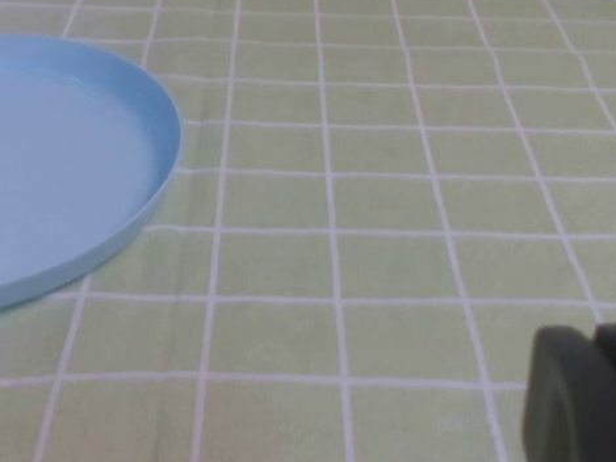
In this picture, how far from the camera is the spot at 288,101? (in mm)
413
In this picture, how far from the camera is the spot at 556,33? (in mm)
484
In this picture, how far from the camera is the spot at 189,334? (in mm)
294
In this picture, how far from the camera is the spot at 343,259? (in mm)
329
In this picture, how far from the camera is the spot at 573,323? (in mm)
310
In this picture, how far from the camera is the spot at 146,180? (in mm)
356
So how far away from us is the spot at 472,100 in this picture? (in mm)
424
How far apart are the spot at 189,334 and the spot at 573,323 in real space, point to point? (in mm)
147
